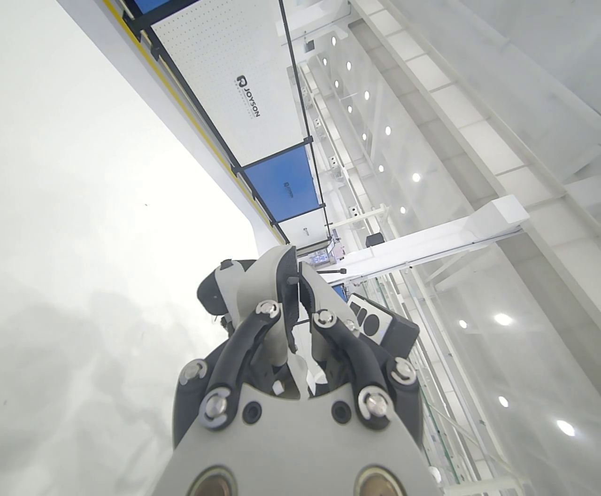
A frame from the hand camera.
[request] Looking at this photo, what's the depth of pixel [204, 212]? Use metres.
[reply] 0.46 m
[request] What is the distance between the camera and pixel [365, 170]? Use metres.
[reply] 5.23 m
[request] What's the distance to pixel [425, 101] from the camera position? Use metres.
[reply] 3.52 m
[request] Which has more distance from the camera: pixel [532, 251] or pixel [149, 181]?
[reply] pixel [532, 251]
